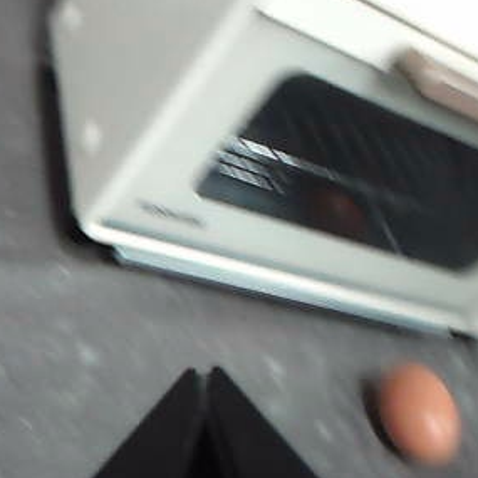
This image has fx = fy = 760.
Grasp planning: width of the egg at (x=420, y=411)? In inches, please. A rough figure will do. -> 2 inches
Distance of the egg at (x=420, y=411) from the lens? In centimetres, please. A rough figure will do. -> 44 centimetres
